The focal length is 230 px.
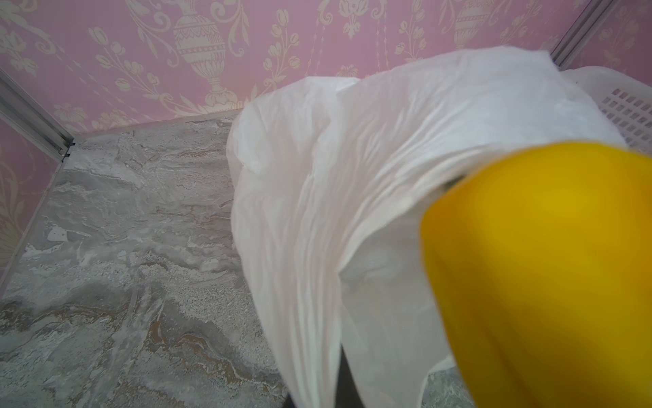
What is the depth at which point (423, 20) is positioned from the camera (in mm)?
469

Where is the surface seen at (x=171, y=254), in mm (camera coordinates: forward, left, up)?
(314, 208, -70)

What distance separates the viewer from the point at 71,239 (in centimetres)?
32.6

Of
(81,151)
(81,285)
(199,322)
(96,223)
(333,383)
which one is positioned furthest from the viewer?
(81,151)

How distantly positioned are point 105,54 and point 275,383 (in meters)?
0.537

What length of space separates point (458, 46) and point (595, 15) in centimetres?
33.0

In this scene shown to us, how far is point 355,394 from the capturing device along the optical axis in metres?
0.061

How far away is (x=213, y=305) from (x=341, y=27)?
49.0cm

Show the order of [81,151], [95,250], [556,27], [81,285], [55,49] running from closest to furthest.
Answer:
[81,285] < [95,250] < [55,49] < [81,151] < [556,27]

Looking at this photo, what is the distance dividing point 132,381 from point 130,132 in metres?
0.404

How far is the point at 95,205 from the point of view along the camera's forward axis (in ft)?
1.168

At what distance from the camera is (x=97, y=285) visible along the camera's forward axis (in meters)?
0.292

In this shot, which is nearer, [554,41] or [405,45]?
[405,45]

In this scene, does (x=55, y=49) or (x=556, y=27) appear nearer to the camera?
(x=55, y=49)

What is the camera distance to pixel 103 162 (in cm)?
40.5

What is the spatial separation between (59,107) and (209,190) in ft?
1.128

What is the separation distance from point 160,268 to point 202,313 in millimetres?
89

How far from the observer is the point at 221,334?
263mm

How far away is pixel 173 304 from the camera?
28.0cm

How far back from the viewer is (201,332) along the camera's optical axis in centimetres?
26.4

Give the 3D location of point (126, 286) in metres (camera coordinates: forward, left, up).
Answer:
(0.291, 0.251, -0.103)

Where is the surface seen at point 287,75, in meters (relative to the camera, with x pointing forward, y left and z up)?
(0.484, 0.075, 0.246)

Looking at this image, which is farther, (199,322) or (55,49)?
(55,49)
